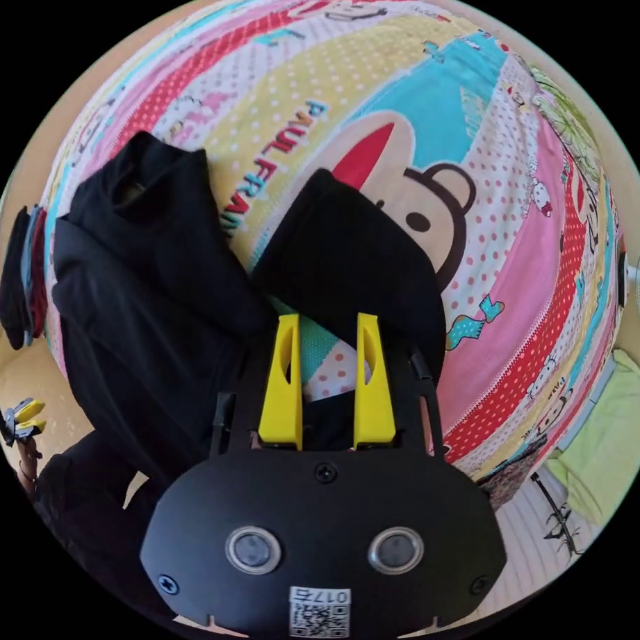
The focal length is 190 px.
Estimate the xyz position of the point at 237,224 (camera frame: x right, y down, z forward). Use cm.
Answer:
(-7.6, -8.7, 15.6)

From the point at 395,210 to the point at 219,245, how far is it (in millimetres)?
156

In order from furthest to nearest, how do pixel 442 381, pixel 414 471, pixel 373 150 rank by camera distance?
pixel 442 381 > pixel 373 150 > pixel 414 471

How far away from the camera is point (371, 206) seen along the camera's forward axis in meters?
0.146

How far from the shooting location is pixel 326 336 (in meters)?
0.193

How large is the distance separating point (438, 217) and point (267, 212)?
6.24 inches

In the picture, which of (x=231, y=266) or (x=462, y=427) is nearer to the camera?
(x=231, y=266)

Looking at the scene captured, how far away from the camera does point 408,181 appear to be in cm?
13.9

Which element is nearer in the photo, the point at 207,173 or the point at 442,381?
the point at 207,173

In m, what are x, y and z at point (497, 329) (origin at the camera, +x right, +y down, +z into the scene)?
(0.218, 0.011, 0.178)

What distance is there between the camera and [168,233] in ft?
0.463

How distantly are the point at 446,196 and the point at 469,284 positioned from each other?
94 mm

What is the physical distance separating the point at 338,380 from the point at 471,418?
0.224m

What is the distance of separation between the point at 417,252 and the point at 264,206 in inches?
5.57

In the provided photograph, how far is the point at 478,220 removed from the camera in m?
0.147

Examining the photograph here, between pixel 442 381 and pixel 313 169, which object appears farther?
pixel 442 381

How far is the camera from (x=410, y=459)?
44mm

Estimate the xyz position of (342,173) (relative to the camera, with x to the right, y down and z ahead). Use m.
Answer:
(0.019, -0.126, 0.140)

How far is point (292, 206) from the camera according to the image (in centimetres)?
14.6

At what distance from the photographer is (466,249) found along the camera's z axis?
0.517 ft

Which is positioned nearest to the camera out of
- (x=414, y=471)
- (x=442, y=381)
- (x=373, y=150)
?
(x=414, y=471)

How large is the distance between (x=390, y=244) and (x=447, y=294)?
0.081 meters

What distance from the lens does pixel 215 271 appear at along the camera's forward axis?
151mm
